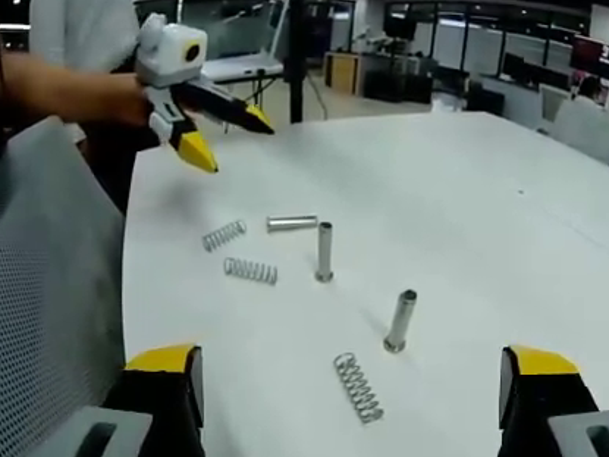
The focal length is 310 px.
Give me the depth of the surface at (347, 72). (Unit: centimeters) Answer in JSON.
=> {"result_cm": 414.0}
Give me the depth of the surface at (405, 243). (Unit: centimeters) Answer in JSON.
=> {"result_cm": 33.0}
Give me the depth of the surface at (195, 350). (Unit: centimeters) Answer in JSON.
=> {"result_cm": 10.7}
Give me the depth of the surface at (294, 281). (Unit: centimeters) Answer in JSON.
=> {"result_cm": 28.7}
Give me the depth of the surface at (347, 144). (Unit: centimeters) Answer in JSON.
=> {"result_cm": 61.0}
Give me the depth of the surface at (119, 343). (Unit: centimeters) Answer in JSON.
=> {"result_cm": 24.8}
